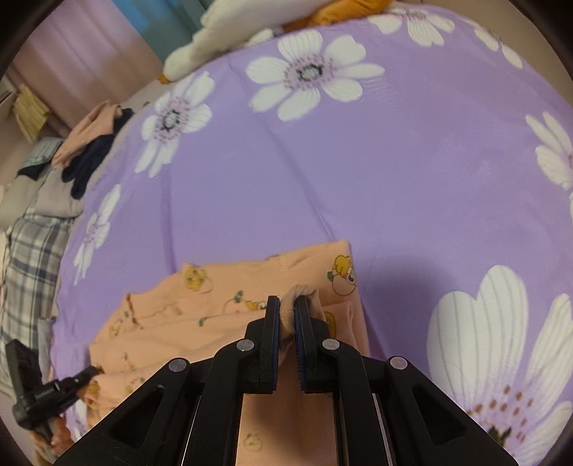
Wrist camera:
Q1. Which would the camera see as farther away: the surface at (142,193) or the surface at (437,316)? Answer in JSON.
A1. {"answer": "surface at (142,193)"}

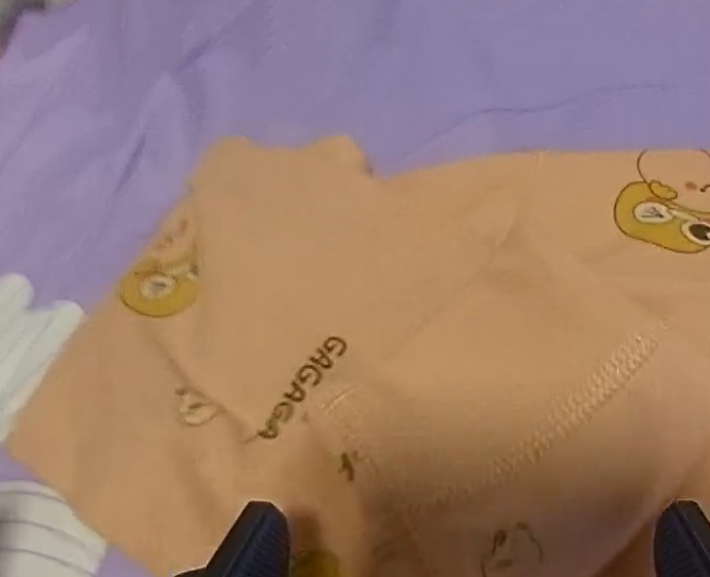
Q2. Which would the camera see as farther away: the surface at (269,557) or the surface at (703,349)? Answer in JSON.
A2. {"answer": "surface at (703,349)"}

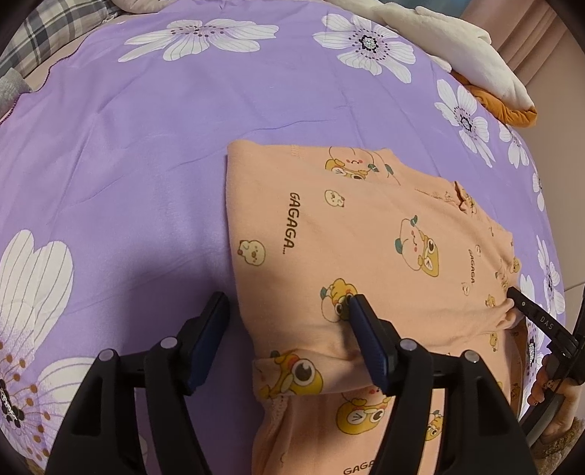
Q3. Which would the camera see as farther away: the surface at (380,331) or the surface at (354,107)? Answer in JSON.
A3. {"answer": "surface at (354,107)"}

